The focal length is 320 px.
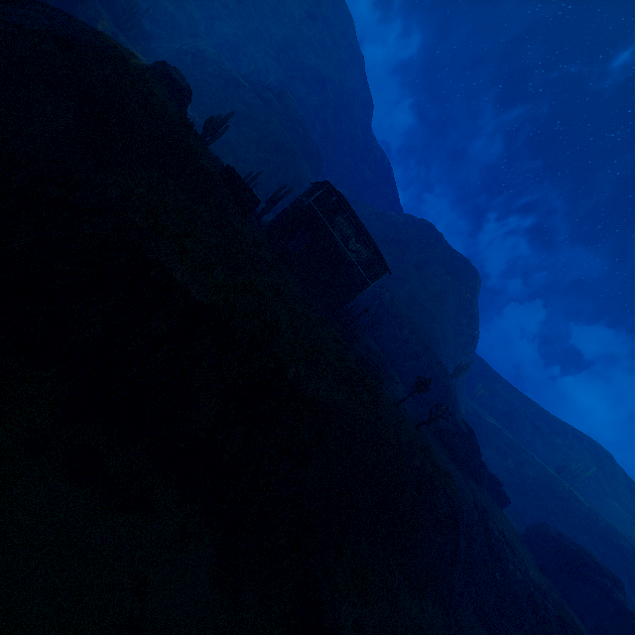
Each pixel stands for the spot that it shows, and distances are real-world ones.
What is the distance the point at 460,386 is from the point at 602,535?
29.2 metres

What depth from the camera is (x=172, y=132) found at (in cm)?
1734

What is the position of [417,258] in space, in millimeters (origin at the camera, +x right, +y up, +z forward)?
(19766, 11702, 62938)

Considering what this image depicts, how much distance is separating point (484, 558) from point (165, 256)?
1256 inches

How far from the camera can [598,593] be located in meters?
29.6

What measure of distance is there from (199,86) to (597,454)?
11710 cm

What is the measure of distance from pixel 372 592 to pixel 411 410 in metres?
22.6

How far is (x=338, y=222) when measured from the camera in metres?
28.3

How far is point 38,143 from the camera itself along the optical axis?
1184 centimetres

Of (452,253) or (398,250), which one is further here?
(452,253)

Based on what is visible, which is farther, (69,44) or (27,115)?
(69,44)

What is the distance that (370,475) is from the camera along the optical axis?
16.6 m

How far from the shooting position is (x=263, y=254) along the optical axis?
21188 mm

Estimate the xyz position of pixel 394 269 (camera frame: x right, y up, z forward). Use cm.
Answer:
(1451, 908, 5991)

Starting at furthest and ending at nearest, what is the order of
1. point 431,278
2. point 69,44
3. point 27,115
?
point 431,278
point 69,44
point 27,115

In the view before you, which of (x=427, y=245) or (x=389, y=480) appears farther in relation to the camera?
(x=427, y=245)

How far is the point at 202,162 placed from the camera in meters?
19.0

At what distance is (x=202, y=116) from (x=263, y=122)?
10.3 metres

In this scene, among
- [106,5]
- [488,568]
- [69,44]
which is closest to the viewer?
[69,44]

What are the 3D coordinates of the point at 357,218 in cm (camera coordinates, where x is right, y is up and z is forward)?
(376, 924, 2972)

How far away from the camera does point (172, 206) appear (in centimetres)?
1577

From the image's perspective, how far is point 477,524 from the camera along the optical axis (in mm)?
27031

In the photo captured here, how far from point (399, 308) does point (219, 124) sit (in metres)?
33.7
